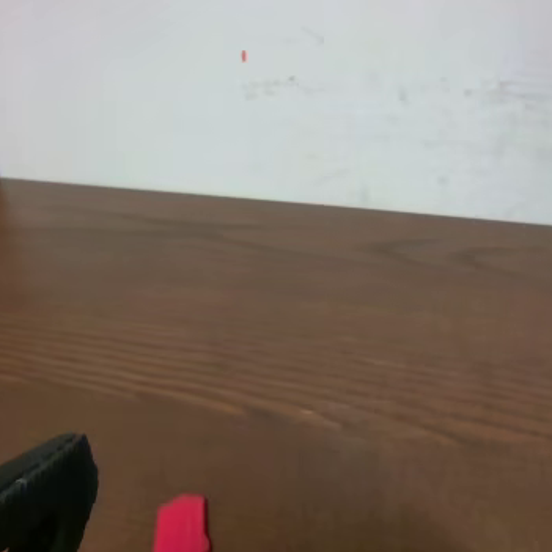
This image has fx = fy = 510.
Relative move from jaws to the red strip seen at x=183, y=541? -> left: 2.8 in, then down: 5.9 in, then forward: 3.8 in
